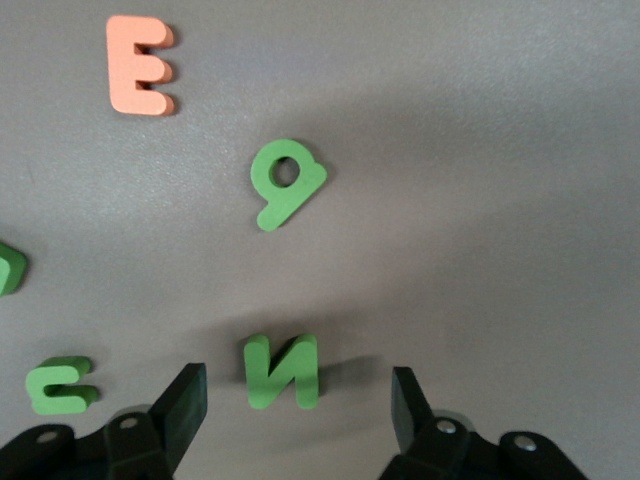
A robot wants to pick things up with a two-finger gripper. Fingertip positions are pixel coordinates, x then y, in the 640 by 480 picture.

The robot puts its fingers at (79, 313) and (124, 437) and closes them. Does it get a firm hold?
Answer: No

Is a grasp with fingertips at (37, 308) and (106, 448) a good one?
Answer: Yes

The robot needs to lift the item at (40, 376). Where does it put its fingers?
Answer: [[11, 385], [116, 381]]

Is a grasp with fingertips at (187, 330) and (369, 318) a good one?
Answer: No

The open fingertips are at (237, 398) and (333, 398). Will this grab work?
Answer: Yes

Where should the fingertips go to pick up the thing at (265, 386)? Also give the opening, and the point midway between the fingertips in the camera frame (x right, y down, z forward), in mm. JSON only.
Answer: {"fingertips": [[221, 368], [343, 369]], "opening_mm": 52, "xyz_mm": [-17, 54, 166]}

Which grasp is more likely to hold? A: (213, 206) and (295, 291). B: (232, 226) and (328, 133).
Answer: B

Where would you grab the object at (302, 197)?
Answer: [[235, 133], [320, 226]]

